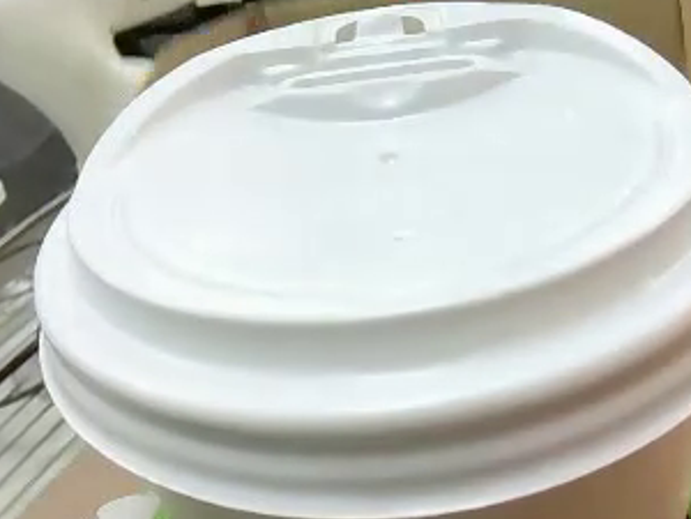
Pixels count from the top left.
the surface at column 459, row 351 camera depth:
6.7 centimeters
the surface at column 201, row 238 depth from viewpoint:
8.0 centimeters
estimated 3D distance, the surface at column 459, row 397 to the surface at column 120, row 238:
3.8 centimeters
